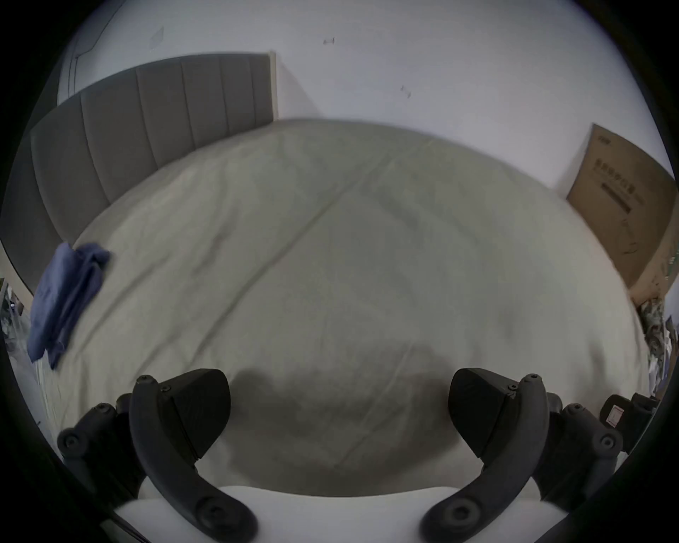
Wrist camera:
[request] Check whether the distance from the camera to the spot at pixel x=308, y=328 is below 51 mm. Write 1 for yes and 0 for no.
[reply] 0
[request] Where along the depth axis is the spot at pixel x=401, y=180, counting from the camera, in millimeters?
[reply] 261
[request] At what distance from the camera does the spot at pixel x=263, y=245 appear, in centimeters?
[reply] 15.6
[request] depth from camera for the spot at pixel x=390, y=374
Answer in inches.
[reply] 3.8
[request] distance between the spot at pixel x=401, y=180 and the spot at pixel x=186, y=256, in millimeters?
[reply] 280
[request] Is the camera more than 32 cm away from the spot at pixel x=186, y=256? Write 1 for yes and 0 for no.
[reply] 0
